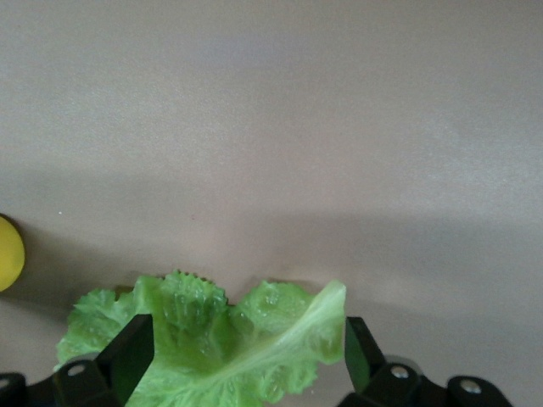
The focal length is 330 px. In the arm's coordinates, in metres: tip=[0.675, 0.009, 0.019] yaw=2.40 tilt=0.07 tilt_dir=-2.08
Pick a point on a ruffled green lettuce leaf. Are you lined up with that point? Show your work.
Ruffled green lettuce leaf: pixel (221, 340)
Where the gripper would land: (252, 321)
Offset right in the picture ≈ -0.017 m
Offset up in the picture ≈ -0.011 m
Picture right, in the arm's axes = (cos(yaw), sin(yaw)) = (cos(2.40), sin(2.40)) = (-0.737, 0.675)
Picture up, in the arm's axes = (-sin(yaw), cos(yaw)) = (-0.675, -0.737)
Move = offset right × picture right + offset up × picture up = -0.017 × (-0.737, 0.675) + (-0.011) × (-0.675, -0.737) = (0.020, -0.003) m
New position = tip + move = (0.675, 0.009) + (0.020, -0.003) = (0.695, 0.006) m
Distance to move = √(0.020² + (-0.003)²) = 0.02022 m
Lined up (within 0.02 m)? 0.02022 ≥ 0.02, so no
